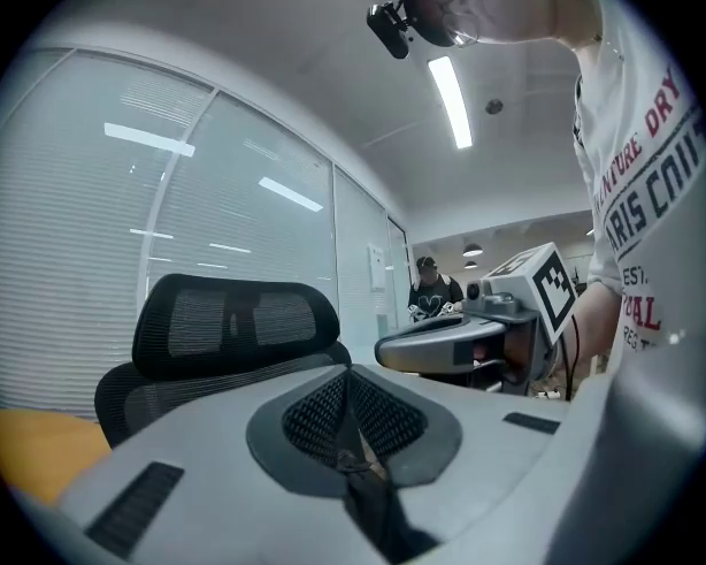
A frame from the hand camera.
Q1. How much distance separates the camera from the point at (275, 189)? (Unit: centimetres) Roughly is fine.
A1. Around 87 cm.

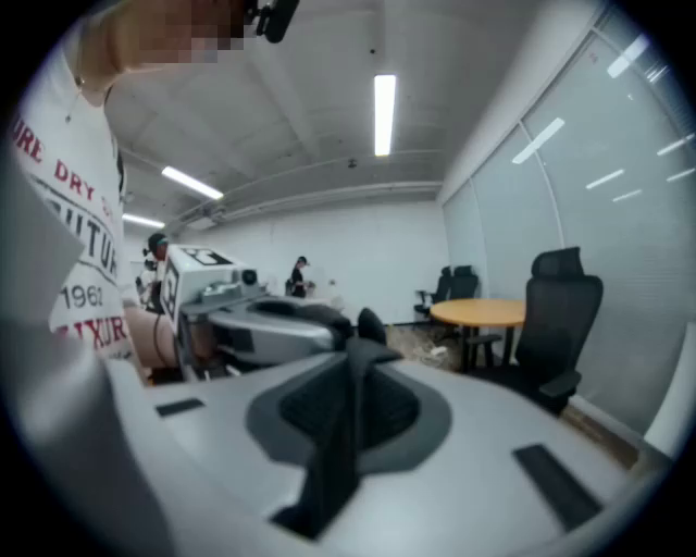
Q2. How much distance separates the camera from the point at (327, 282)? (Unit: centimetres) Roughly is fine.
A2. Around 319 cm.

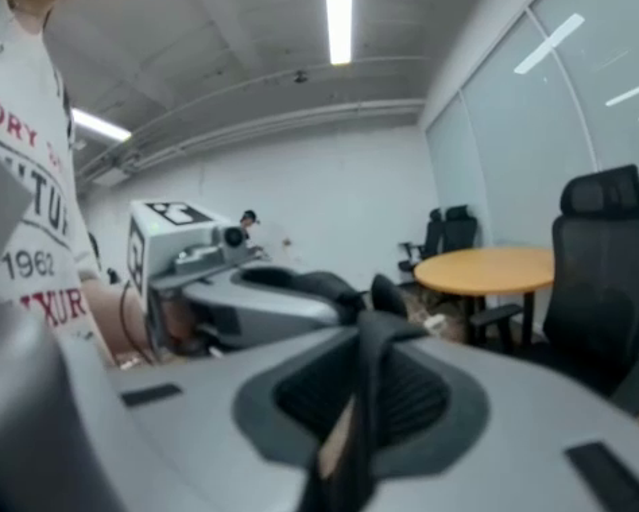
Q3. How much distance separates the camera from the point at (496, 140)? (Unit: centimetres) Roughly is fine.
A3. Around 105 cm.

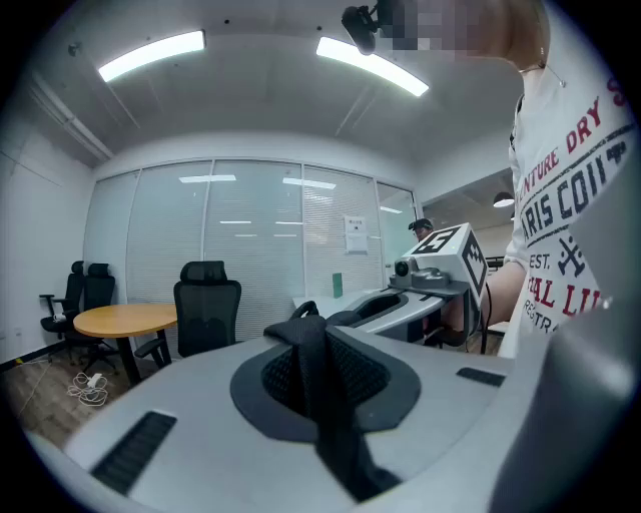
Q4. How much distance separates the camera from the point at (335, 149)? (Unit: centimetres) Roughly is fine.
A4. Around 185 cm.

